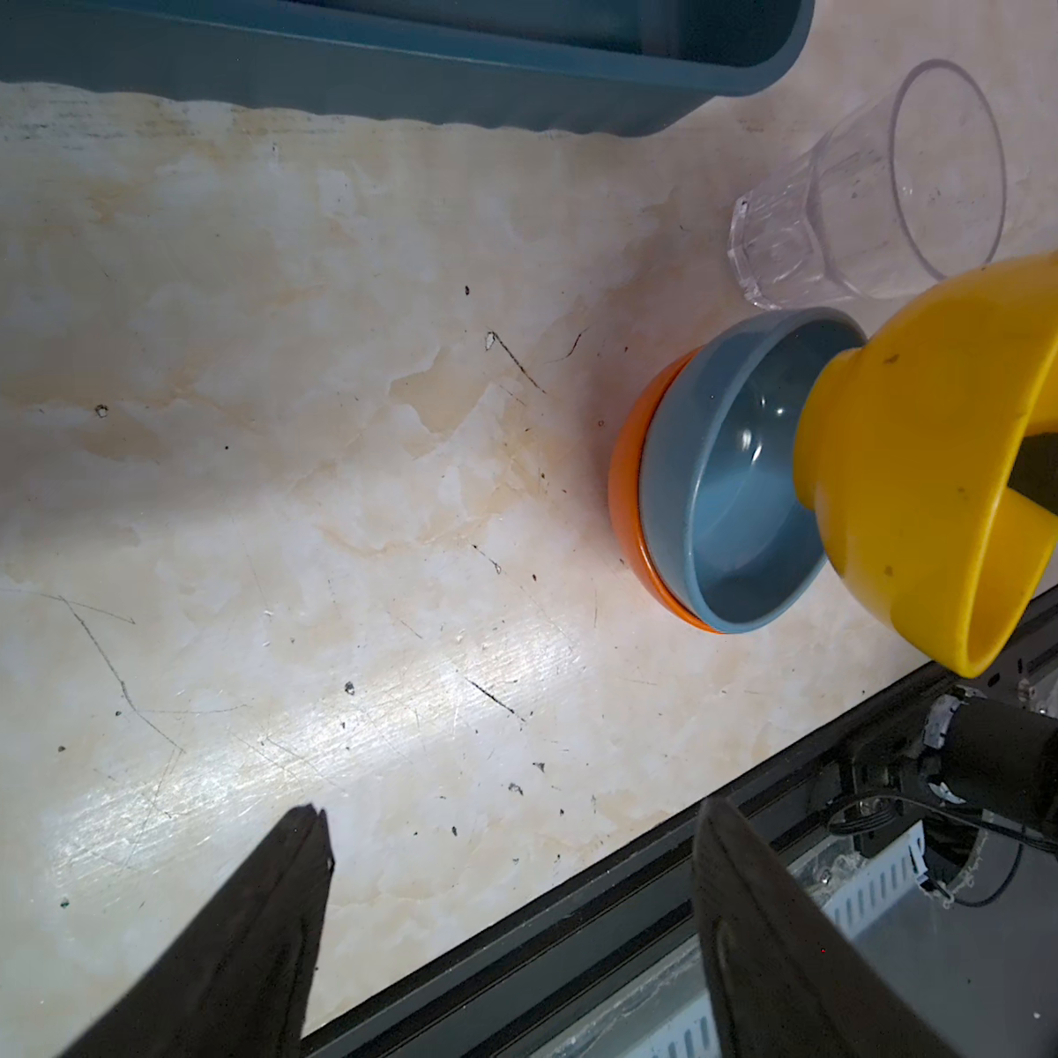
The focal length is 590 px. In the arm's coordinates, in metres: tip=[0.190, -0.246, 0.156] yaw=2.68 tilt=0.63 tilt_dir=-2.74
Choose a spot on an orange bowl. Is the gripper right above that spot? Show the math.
Orange bowl: at (628, 450)
Where the gripper would land: (331, 645)
Offset right in the picture ≈ 0.104 m
Offset up in the picture ≈ 0.070 m
Picture right, in the arm's axes = (cos(yaw), sin(yaw)) = (cos(2.68), sin(2.68)) = (-0.895, 0.445)
Picture up, in the arm's axes = (-sin(yaw), cos(yaw)) = (-0.445, -0.895)
Move = offset right × picture right + offset up × picture up = 0.104 × (-0.895, 0.445) + 0.070 × (-0.445, -0.895) = (-0.124, -0.016) m
Target = tip + move = (0.190, -0.246) + (-0.124, -0.016) = (0.066, -0.262) m
Distance to move = √((-0.124)² + (-0.016)²) = 0.125 m
Lined up (within 0.02 m)? 0.125 ≥ 0.02, so no
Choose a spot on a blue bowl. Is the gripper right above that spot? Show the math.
Blue bowl: at (727, 523)
Where the gripper would land: (331, 645)
Offset right in the picture ≈ 0.167 m
Offset up in the picture ≈ 0.042 m
Picture right, in the arm's axes = (cos(yaw), sin(yaw)) = (cos(2.68), sin(2.68)) = (-0.895, 0.445)
Picture up, in the arm's axes = (-sin(yaw), cos(yaw)) = (-0.445, -0.895)
Move = offset right × picture right + offset up × picture up = 0.167 × (-0.895, 0.445) + 0.042 × (-0.445, -0.895) = (-0.168, 0.037) m
Target = tip + move = (0.190, -0.246) + (-0.168, 0.037) = (0.022, -0.209) m
Distance to move = √((-0.168)² + 0.037²) = 0.172 m
Lined up (within 0.02 m)? 0.172 ≥ 0.02, so no
